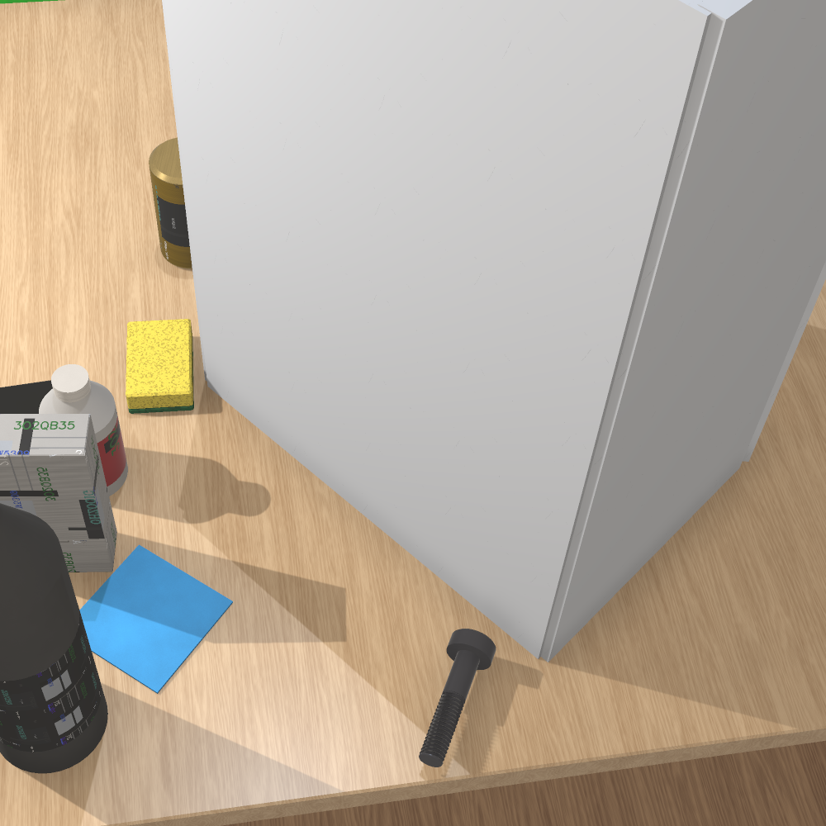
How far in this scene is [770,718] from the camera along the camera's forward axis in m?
1.088

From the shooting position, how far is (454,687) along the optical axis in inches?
41.71

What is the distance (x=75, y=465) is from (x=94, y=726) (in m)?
0.199

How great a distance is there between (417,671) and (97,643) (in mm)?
262

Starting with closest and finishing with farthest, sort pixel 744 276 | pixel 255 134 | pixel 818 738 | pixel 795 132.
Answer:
pixel 795 132 → pixel 744 276 → pixel 255 134 → pixel 818 738

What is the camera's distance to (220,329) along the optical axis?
1176 mm

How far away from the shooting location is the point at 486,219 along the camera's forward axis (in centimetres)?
81.9

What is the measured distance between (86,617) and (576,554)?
16.32 inches

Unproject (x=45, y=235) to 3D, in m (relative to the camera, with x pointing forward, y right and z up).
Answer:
(1.378, -0.376, 0.181)

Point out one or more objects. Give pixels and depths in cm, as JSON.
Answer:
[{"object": "box", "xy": [59, 483], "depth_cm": 103.5}, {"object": "tile", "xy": [150, 618], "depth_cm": 111.3}]

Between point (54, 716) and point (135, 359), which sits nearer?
point (54, 716)

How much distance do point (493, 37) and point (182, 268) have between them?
0.696 m

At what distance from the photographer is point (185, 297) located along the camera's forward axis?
52.58 inches

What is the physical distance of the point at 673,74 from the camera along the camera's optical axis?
65.0 centimetres

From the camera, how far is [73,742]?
39.72 inches

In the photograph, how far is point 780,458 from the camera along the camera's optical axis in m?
1.250

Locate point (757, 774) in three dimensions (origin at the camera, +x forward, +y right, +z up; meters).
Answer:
(2.040, 0.522, -0.547)
